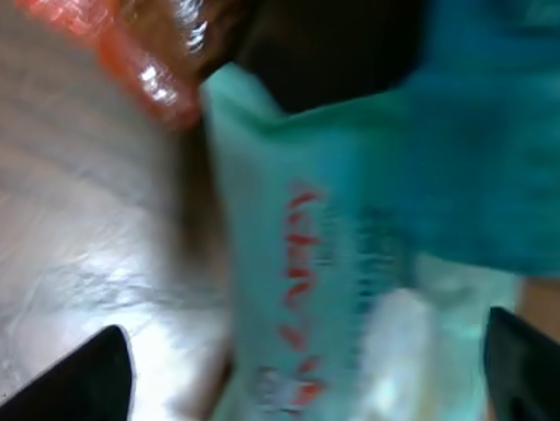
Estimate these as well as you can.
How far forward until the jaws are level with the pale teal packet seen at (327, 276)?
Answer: 11 mm.
